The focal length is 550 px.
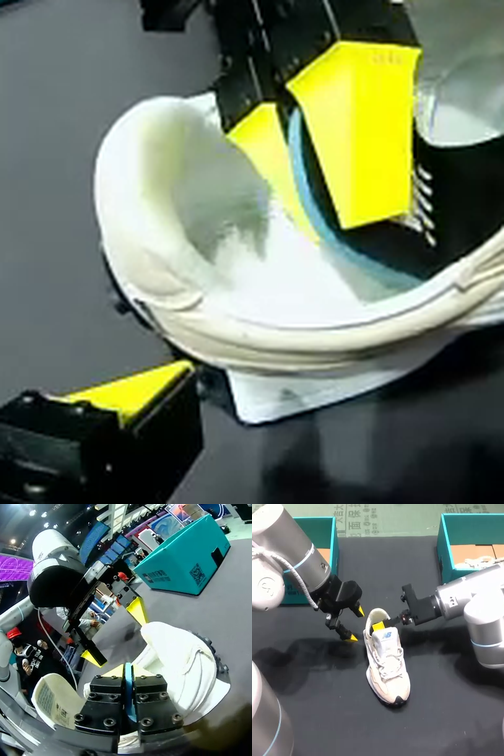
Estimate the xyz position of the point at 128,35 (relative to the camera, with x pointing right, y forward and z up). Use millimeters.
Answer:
(-79, 305, 122)

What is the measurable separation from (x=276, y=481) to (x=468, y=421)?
76 mm

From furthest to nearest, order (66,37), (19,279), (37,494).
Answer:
(66,37)
(19,279)
(37,494)

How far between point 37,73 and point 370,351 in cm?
27.4

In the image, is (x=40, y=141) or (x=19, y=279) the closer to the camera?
(x=19, y=279)

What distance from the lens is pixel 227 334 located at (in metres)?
0.14

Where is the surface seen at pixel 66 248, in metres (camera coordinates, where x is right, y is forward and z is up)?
(-0.092, 0.260, 0.000)

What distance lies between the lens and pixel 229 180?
158 millimetres

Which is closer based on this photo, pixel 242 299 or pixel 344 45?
pixel 344 45

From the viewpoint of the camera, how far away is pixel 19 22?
342 mm

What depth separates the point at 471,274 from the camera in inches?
4.53

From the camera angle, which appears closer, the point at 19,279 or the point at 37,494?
the point at 37,494

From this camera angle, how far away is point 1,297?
261mm

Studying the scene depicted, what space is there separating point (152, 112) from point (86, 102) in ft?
0.59

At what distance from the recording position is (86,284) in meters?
0.25

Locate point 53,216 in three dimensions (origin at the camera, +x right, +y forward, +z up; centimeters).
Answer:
(-10.3, 26.9, 1.4)

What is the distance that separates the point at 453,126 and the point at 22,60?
0.28 metres

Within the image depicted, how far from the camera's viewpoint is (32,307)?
0.25 m

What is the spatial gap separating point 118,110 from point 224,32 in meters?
0.15

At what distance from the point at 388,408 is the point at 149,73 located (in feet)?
0.68

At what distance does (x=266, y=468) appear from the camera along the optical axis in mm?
201

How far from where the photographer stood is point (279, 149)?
0.423ft

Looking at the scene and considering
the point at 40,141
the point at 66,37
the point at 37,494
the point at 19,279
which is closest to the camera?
the point at 37,494
